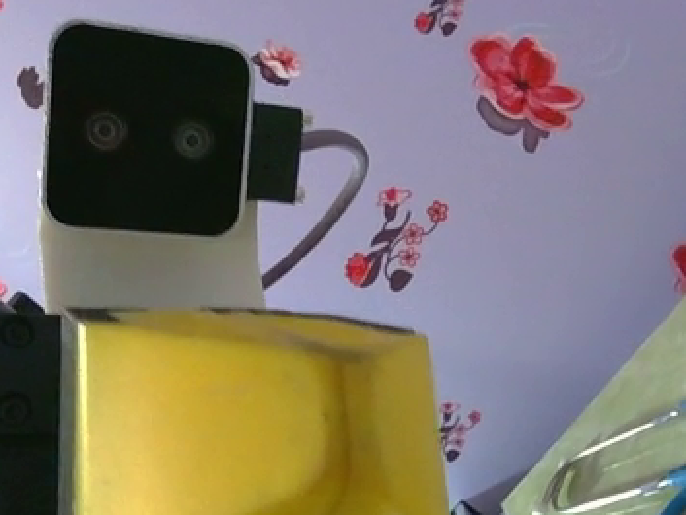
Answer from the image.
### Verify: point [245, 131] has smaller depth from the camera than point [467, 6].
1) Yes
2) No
1

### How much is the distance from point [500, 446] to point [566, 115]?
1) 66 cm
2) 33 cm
2

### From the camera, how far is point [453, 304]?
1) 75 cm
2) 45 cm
1

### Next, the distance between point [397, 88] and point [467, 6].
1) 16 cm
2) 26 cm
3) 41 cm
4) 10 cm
4

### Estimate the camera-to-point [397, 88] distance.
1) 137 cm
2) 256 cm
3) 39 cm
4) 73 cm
4

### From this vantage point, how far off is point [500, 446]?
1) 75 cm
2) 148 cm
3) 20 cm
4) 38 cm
1

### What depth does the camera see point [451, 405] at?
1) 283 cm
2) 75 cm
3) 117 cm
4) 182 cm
2

